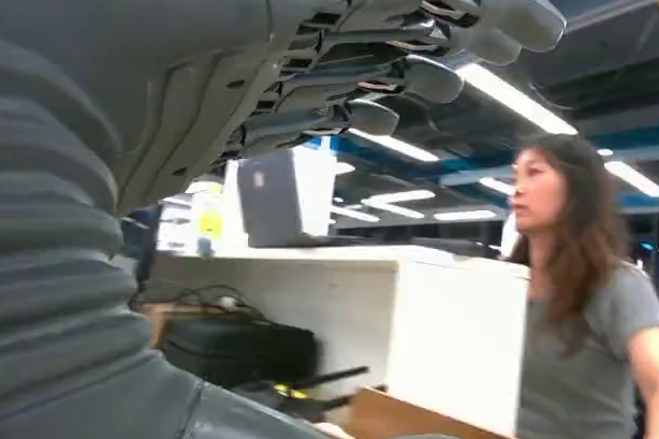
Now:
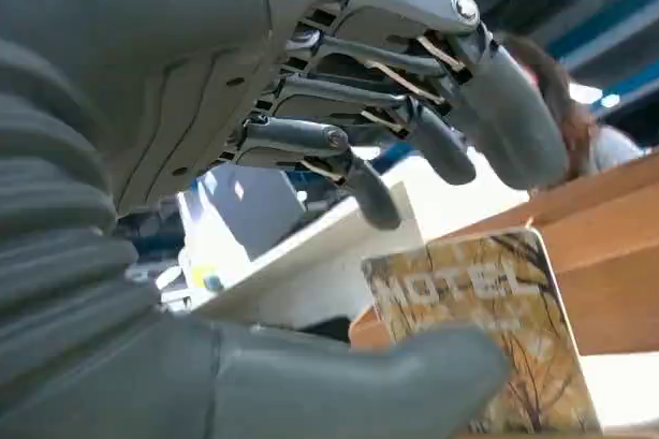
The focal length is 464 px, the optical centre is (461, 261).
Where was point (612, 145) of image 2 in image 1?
[635, 287]
